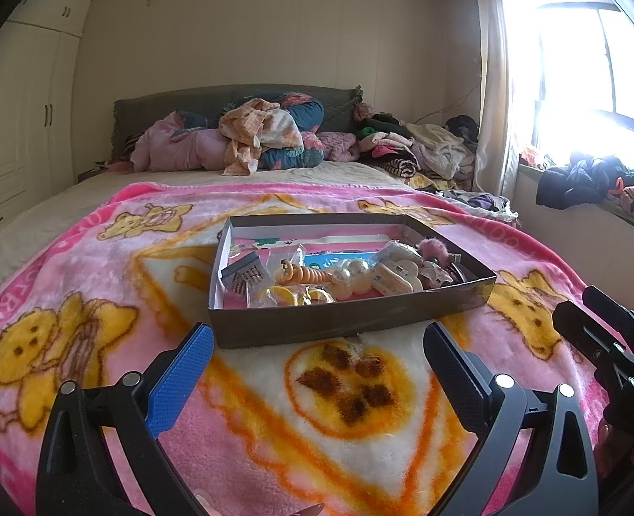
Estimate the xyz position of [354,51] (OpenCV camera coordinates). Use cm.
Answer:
(34.6, -187.4, 178.6)

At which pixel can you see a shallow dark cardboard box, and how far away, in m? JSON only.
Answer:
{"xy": [351, 317], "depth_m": 0.207}

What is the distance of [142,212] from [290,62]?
204.3 cm

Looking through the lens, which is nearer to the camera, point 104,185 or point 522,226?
point 104,185

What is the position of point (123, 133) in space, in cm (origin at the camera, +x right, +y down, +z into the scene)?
(-164.1, -104.3, 154.4)

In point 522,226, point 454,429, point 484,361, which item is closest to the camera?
point 454,429

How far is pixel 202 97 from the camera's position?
163.1 centimetres

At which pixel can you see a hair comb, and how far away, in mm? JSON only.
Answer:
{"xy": [245, 275], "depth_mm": 237}

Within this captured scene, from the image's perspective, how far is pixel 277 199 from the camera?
0.603 m

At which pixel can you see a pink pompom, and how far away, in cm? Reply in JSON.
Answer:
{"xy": [431, 247], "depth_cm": 27.4}

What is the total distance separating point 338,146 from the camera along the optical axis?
1.587m

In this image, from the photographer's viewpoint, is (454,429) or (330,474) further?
(454,429)

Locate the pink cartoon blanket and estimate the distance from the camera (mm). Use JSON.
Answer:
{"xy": [107, 290], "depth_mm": 233}

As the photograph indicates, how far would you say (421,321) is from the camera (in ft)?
0.779

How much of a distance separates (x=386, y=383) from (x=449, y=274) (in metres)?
0.162

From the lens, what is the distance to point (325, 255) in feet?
1.144

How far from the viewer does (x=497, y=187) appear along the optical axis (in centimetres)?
146.3

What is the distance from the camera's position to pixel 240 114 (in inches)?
42.75

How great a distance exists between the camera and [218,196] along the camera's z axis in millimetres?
570

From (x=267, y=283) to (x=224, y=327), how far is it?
0.206 ft

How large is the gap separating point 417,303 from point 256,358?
0.146 m

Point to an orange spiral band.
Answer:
(304, 275)
